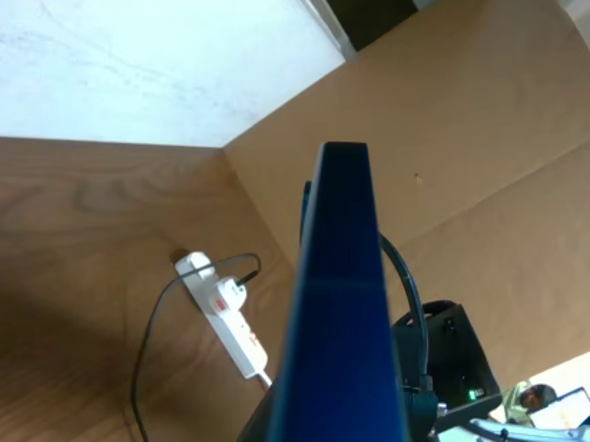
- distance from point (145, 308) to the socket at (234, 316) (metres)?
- Around 0.157 metres, point to point.
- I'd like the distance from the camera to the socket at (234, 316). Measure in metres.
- 0.721 metres, roughly.
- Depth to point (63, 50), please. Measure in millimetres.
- About 463 millimetres.
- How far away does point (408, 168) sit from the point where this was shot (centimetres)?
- The depth is 100.3 centimetres.
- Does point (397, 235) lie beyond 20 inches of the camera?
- Yep.
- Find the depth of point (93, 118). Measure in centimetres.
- Its depth is about 63.1 centimetres.
